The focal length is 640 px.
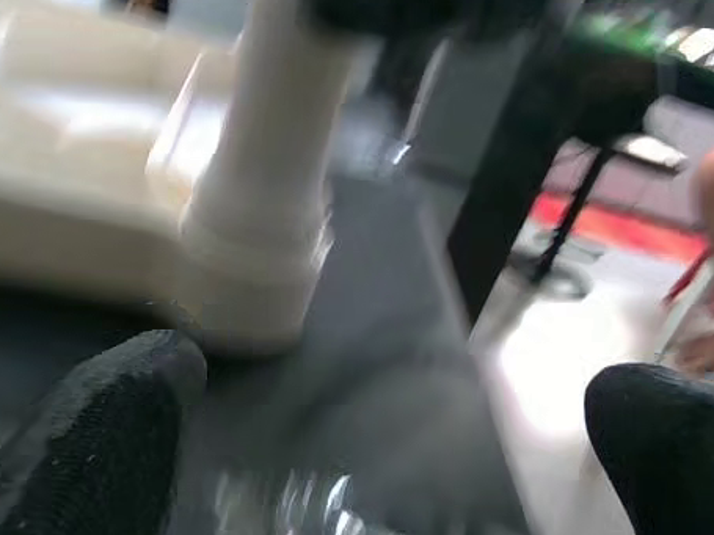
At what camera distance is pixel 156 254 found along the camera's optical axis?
0.969 feet

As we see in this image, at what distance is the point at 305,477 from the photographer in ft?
0.80

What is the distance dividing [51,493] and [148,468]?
0.062ft

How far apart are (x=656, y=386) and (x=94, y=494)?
0.07 metres

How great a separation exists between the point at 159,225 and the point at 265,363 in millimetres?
80

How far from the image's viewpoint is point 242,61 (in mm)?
249

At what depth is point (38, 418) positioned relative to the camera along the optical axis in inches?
2.70

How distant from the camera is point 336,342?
0.33m

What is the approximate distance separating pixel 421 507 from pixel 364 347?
10.6 centimetres

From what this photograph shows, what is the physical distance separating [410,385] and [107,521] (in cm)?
26.0

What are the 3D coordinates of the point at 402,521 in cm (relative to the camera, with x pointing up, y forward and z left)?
(-9.7, 23.9, -1.7)

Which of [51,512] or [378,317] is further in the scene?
[378,317]

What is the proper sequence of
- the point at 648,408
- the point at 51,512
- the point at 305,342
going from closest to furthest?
1. the point at 51,512
2. the point at 648,408
3. the point at 305,342

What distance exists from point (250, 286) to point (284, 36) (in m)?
0.11

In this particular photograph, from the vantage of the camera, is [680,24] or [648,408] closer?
[648,408]

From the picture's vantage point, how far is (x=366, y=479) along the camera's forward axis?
254mm

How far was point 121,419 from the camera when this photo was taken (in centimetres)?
7.2

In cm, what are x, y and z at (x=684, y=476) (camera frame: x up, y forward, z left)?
(-2.5, 7.6, -4.0)

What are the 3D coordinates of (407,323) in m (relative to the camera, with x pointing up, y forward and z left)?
(-0.034, 0.373, -0.030)

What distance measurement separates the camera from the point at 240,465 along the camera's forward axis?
0.784 feet

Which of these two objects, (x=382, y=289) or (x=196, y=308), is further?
(x=382, y=289)

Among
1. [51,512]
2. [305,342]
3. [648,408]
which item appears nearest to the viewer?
[51,512]

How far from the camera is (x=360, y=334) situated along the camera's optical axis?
34.8 centimetres
